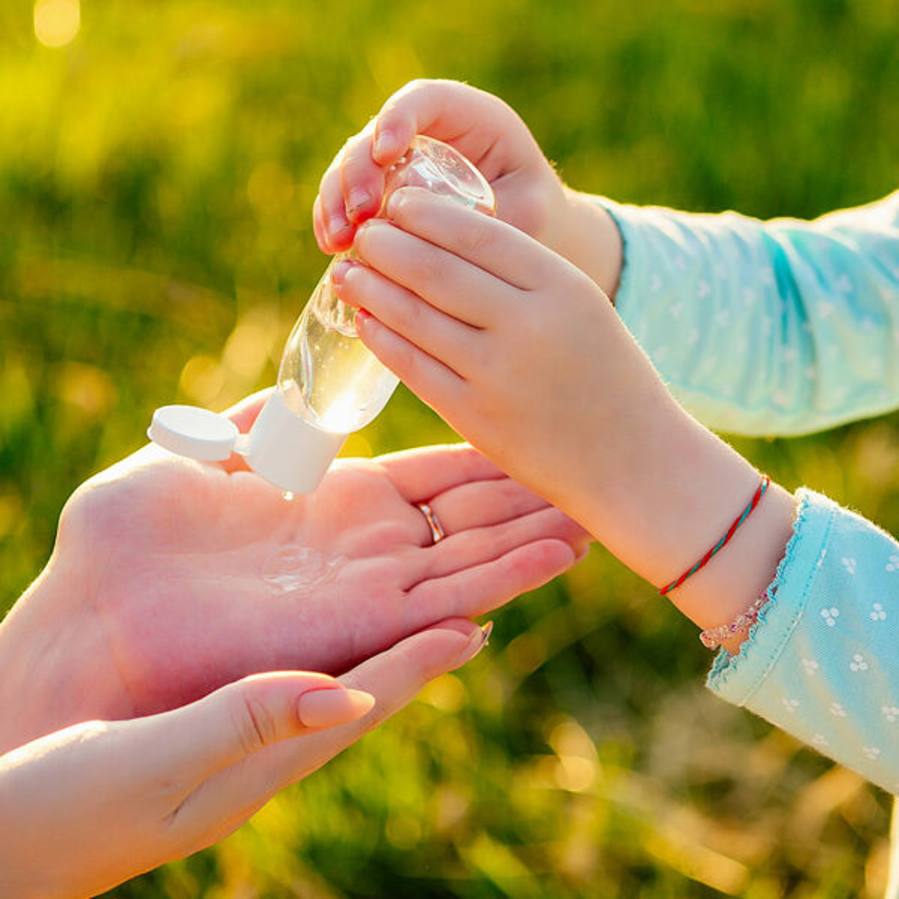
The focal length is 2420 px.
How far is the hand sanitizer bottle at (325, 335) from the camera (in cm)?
70.4
